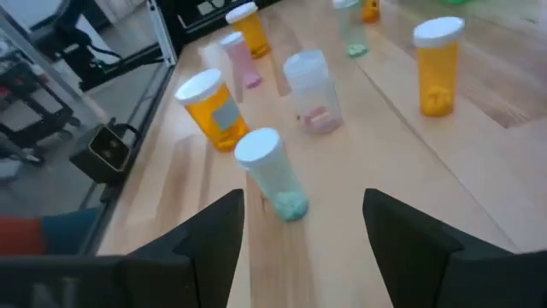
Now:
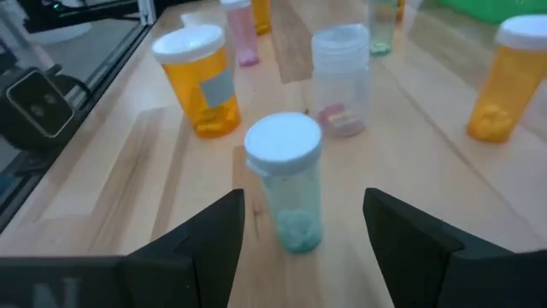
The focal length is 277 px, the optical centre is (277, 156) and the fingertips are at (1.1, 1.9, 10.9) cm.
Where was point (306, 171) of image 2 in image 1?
[274, 163]
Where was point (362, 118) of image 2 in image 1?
[338, 116]
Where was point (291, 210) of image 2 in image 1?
[283, 192]
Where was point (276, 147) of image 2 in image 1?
[251, 152]
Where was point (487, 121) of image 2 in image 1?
[432, 100]
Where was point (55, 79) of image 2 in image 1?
[114, 129]
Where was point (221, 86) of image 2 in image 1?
[228, 112]
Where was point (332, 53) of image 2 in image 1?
[299, 74]
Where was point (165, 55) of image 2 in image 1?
[184, 99]
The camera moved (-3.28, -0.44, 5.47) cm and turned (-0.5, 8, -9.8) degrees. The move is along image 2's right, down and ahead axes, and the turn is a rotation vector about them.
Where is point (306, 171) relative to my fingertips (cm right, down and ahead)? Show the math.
Match in image 1: (274, 163)
Lens distortion: small
With the camera's turn undone = (274, 163) rotated by (0.5, -8, 9.8) degrees = (234, 157)
Disparity in x = 234 − 306 = -72 px
Pixels from centre = 234 − 277 = -43 px
Depth = (focal length × move right − pixels from centre × move ahead) / disparity = (277 × (-3.28) − (-43) × 5.47) / (-72) = (-908.56 − (-235.21)) / (-72) = -673.35 / (-72) = 9.4 cm
Right of the camera = (x − centre x) × depth / focal length = (306 − 277) × 9.4 / 277 = 1.0 cm
Down from the camera = (y − centre y) × depth / focal length = (171 − 156) × 9.4 / 277 = 0.5 cm
From the fingertips = (right, down, depth) − fingertips = (1.0, 0.5, 9.4) − (1.1, 1.9, 10.9) = (-0.1, -1.4, -1.5) cm
Is that point where the fingertips would close? maybe
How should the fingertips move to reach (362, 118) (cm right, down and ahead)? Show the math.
Match in image 1: (338, 116)
Lens distortion: small
With the camera's turn undone = (338, 116) rotated by (0.5, -8, 9.8) degrees = (305, 122)
Disparity in x = 305 − 362 = -57 px
Pixels from centre = 305 − 277 = 28 px
Depth = (focal length × move right − pixels from centre × move ahead) / disparity = (277 × (-3.28) − 28 × 5.47) / (-57) = (-908.56 − 153.16) / (-57) = -1061.72 / (-57) = 18.6 cm
Right of the camera = (x − centre x) × depth / focal length = (362 − 277) × 18.6 / 277 = 5.7 cm
Down from the camera = (y − centre y) × depth / focal length = (118 − 156) × 18.6 / 277 = -2.6 cm
From the fingertips = (right, down, depth) − fingertips = (5.7, -2.6, 18.6) − (1.1, 1.9, 10.9) = (4.6, -4.5, 7.7) cm
Is that point where the fingertips would close? no
